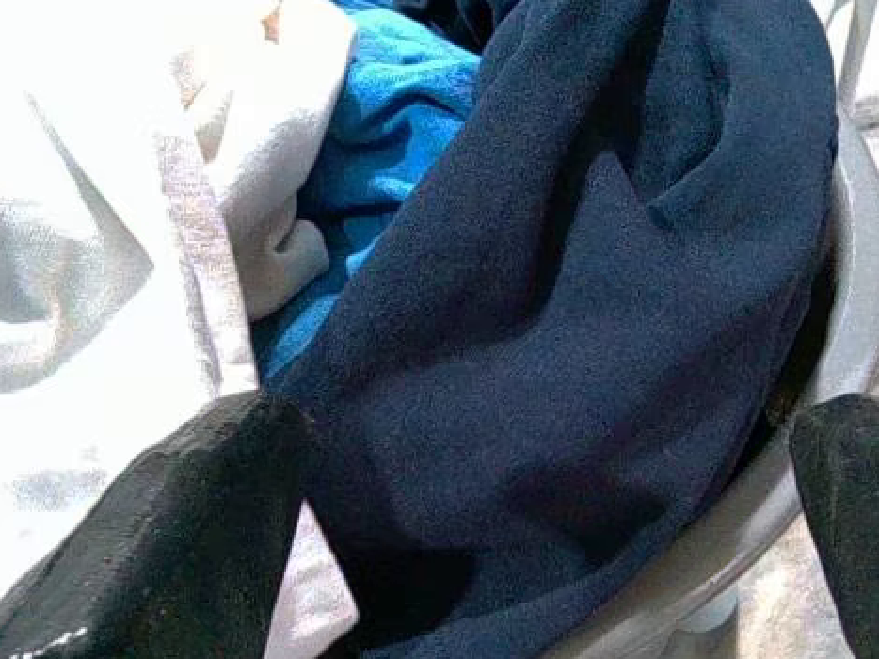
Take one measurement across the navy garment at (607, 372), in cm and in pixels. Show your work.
Real span ≈ 8.3 cm
Edges: (382, 237), (739, 451)
Span in pixels = sqrt((739 - 382)^2 + (451 - 237)^2) = 416 px
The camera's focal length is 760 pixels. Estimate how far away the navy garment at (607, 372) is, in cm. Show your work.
Distance from the camera = focal length * real span / span in pixels = 760 * 8.3 / 416 = 15.2 cm
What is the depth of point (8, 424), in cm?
13.0
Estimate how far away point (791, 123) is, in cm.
17.2
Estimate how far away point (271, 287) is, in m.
0.159
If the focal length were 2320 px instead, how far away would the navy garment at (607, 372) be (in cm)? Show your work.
Distance from the camera = focal length * real span / span in pixels = 2320 * 8.3 / 416 = 46.3 cm
